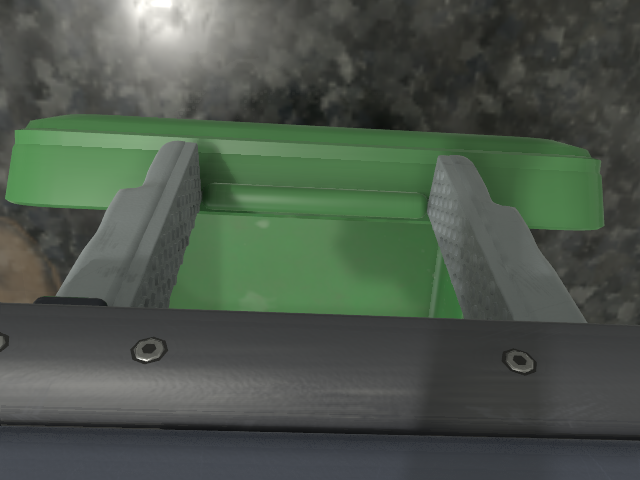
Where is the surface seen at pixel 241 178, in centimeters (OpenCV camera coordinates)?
(-2.5, -1.9, 16.7)

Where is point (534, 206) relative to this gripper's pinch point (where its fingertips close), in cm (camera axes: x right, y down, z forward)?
(7.0, 0.8, 0.9)

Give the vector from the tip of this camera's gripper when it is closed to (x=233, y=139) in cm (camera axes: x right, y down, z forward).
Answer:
(-2.6, -1.2, 0.4)

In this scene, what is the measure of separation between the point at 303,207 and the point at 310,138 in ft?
0.08

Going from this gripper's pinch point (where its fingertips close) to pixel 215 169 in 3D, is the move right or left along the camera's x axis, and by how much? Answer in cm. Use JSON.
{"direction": "left", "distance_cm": 3.2}

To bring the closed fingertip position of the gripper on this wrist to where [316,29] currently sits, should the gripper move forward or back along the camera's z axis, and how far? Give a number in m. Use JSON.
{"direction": "forward", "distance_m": 0.157}

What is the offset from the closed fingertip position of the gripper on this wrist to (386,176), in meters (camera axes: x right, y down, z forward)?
(0.022, -0.001, 0.006)

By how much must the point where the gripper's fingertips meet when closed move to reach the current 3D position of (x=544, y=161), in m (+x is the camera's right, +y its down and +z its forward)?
(0.073, -0.006, 0.009)

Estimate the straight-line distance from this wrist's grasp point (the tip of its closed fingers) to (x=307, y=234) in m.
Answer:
0.20

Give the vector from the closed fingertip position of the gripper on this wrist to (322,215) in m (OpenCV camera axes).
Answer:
(0.002, 0.011, 0.005)

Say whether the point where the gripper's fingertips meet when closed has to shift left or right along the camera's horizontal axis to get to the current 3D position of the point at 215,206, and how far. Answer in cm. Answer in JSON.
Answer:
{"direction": "left", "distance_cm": 3.1}

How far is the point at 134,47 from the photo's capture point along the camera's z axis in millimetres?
319

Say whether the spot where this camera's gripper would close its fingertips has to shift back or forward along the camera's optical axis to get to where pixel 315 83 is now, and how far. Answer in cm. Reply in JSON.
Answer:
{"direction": "forward", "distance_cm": 16.7}

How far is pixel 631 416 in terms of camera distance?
0.07m

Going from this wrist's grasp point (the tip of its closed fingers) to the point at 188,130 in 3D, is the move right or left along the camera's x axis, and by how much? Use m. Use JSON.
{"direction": "left", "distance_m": 0.041}

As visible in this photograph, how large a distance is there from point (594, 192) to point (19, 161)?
18.7cm

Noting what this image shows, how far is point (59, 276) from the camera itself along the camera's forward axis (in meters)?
0.36

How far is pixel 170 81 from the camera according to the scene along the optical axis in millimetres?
326

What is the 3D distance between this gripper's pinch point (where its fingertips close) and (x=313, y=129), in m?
0.02
